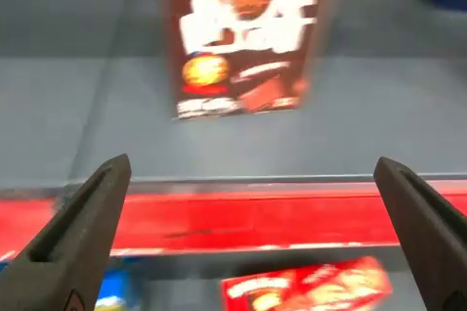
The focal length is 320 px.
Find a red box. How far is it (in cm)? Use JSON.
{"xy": [277, 301], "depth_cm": 45.9}
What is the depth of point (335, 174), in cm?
21.1
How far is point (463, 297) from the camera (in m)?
0.076
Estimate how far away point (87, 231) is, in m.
0.085
